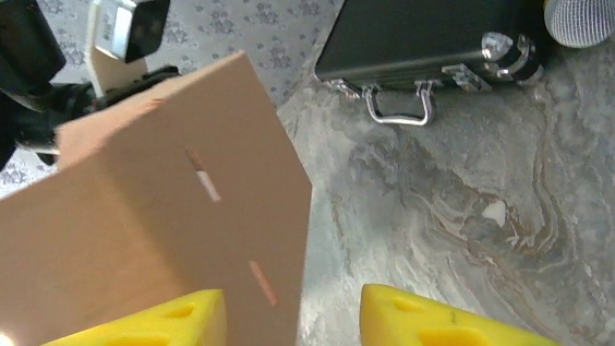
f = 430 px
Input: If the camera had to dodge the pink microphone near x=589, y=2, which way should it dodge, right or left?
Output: Left.
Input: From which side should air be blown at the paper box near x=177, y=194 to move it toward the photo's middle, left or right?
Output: Left.
